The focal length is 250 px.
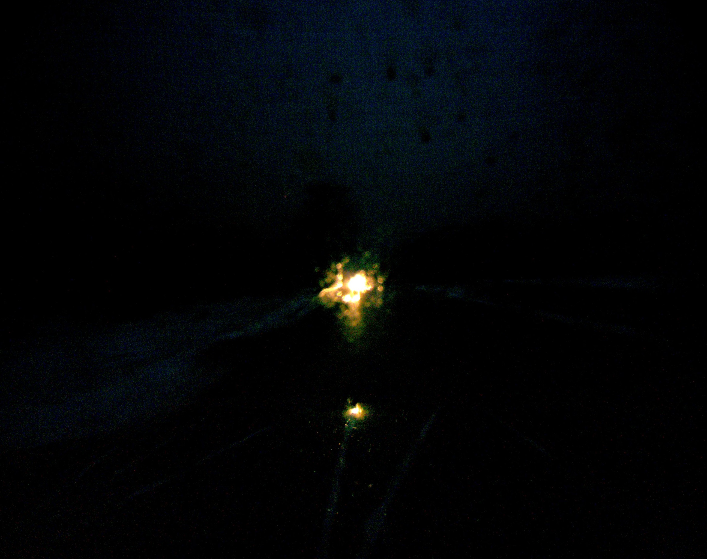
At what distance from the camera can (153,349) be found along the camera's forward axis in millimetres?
7872

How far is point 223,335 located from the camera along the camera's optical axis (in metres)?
8.59

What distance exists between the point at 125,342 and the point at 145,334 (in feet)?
6.06

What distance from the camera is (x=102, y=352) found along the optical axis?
7823 millimetres

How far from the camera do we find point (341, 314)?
38.2 feet

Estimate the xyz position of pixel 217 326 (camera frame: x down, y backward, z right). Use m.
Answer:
(1.98, -11.25, -6.24)

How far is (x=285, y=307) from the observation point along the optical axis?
16.7m

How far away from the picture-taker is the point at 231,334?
8.55 m

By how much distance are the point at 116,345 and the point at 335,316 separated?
312 inches

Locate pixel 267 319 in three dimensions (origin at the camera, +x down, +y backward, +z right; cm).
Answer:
(182, -1202, -425)

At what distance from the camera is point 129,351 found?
25.0 ft

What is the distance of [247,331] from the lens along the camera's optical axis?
29.9 ft

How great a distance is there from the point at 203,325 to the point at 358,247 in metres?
27.9

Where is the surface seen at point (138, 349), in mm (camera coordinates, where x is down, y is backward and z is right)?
(2144, -7906, -6904)

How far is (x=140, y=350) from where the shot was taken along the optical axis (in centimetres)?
781

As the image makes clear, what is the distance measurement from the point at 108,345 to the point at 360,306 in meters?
10.6
